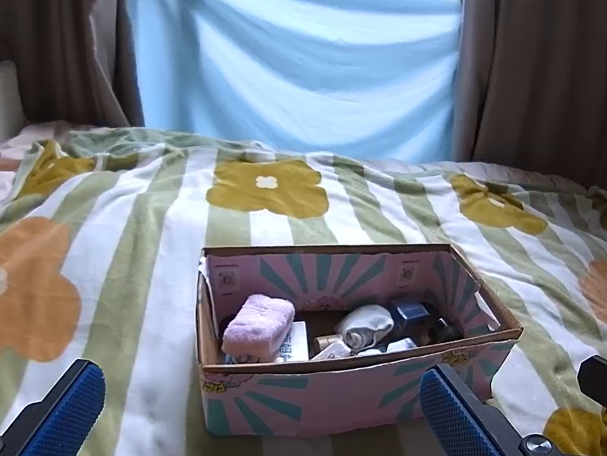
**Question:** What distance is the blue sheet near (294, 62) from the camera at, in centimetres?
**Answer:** 107.1 centimetres

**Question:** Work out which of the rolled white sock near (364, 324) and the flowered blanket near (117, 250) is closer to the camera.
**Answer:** the rolled white sock

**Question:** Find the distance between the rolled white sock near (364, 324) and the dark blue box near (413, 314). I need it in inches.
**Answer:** 2.9 inches

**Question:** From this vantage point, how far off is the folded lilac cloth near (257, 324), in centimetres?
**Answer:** 36.0 centimetres

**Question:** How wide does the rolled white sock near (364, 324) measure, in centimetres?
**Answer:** 4.6 centimetres

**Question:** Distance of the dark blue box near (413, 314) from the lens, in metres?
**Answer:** 0.427 metres

